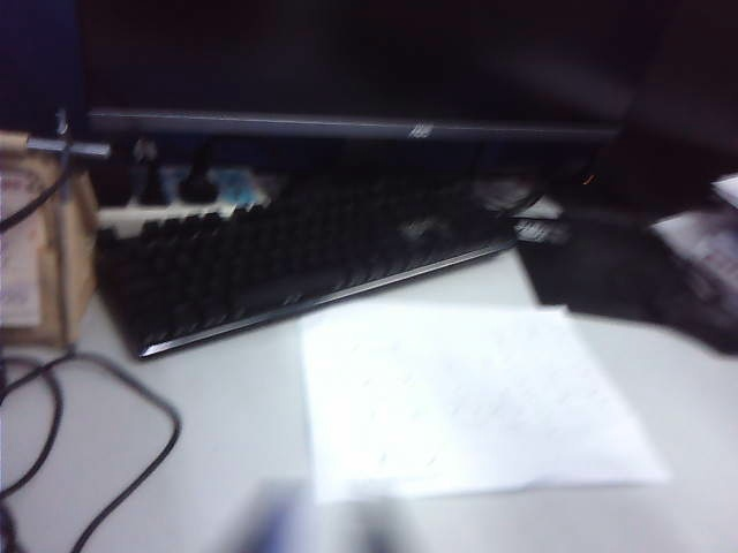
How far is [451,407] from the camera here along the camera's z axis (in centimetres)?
42.9

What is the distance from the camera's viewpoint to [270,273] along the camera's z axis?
454mm

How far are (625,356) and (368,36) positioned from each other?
40.0 centimetres

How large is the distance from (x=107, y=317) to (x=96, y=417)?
0.317 ft

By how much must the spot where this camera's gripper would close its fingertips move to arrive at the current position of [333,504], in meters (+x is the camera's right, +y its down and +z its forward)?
(0.002, -0.001, -0.010)

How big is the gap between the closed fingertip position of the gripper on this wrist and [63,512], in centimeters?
28.9

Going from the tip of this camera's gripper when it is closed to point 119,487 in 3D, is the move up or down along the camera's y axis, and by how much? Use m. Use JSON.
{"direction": "down", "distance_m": 0.091}

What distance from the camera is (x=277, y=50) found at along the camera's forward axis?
46.0 centimetres

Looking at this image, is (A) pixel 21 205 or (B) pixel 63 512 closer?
(B) pixel 63 512

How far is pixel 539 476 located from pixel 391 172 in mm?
389

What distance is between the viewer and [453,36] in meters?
0.51

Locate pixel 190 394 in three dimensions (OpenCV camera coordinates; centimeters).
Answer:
(-13.8, 8.6, 38.5)

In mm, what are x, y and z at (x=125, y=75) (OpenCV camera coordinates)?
(-209, -167, 434)

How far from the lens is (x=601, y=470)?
16.27 inches

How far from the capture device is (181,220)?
473mm

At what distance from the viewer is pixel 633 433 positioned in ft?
1.48

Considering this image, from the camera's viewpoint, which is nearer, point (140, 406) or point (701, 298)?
point (140, 406)

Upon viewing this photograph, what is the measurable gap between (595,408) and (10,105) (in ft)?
1.80

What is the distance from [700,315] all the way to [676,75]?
0.29m

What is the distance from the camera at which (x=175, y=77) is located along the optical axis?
1.466 feet

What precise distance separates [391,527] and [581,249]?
469 millimetres

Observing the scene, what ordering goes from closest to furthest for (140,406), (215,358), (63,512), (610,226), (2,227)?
(63,512) < (2,227) < (140,406) < (215,358) < (610,226)

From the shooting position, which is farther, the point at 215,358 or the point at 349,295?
the point at 349,295

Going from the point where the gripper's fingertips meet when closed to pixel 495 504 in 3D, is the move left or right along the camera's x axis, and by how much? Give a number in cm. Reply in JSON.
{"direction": "right", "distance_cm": 9.1}

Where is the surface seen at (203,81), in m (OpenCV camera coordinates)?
(-0.152, -0.171, 0.457)

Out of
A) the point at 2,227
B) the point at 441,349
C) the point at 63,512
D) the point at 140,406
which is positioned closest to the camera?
the point at 63,512

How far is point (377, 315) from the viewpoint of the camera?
0.50m
